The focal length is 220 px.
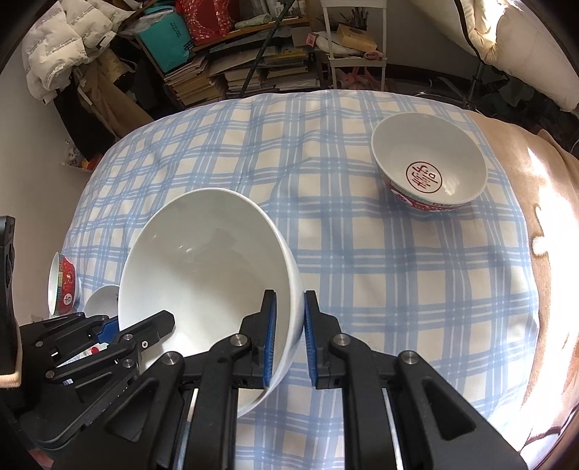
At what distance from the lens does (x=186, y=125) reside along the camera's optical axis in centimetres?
31.9

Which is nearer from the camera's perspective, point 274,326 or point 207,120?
point 274,326

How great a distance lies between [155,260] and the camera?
0.15 meters

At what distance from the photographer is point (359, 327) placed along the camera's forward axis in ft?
0.55

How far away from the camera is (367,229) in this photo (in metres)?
0.19

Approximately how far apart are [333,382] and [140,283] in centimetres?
15.2

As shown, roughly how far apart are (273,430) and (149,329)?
5.62 inches

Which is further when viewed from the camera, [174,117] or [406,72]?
[406,72]

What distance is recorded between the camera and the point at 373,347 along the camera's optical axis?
0.521ft

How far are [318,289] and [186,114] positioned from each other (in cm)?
38.6

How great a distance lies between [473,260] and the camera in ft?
0.51

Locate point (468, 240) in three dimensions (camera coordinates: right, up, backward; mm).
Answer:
(171, -1, -163)

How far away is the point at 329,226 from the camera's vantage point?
20.1cm

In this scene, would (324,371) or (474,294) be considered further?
(474,294)

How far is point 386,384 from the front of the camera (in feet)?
0.21

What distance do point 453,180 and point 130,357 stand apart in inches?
11.93

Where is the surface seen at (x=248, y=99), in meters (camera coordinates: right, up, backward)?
(-0.066, 0.234, -0.315)
